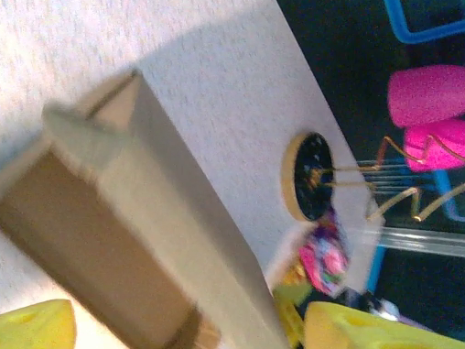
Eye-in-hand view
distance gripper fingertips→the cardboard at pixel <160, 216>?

~8.1 cm

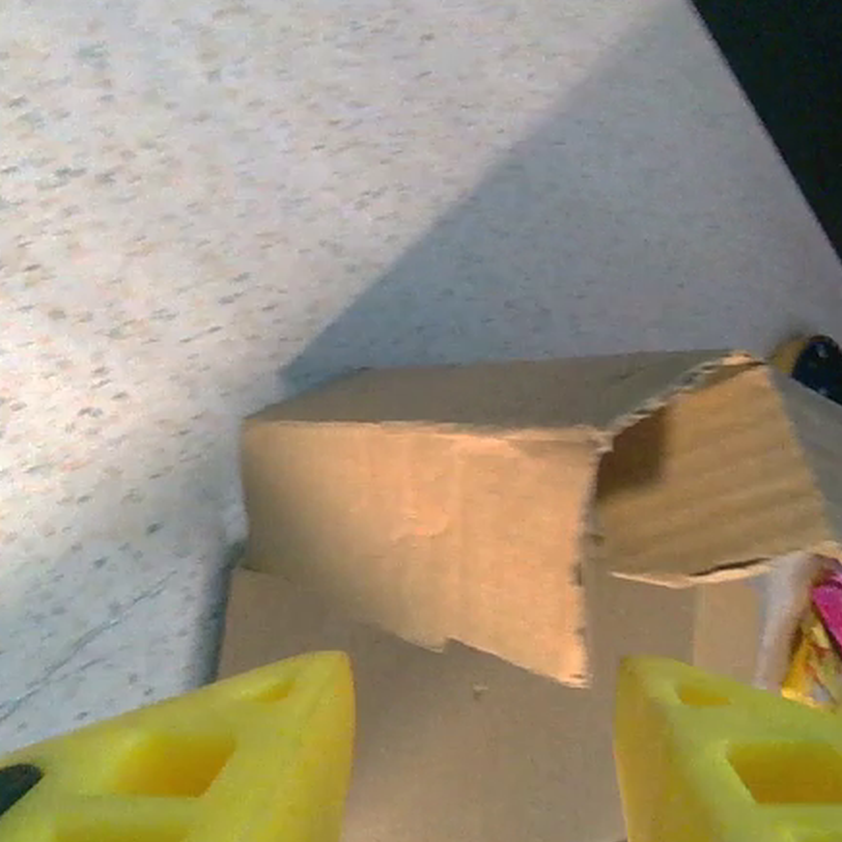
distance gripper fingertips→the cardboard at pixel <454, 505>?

~8.1 cm

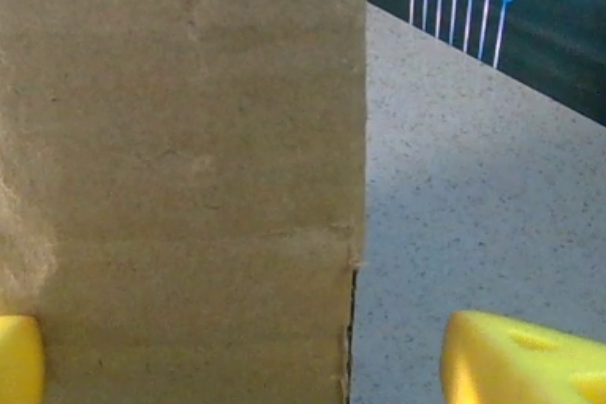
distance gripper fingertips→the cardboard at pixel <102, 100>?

~4.3 cm

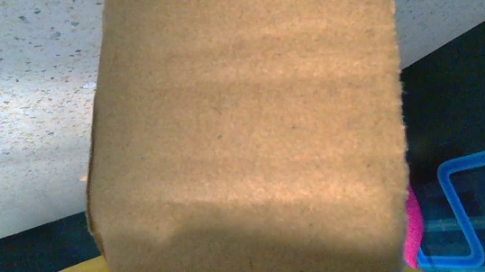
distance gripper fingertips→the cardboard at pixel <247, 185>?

~4.3 cm

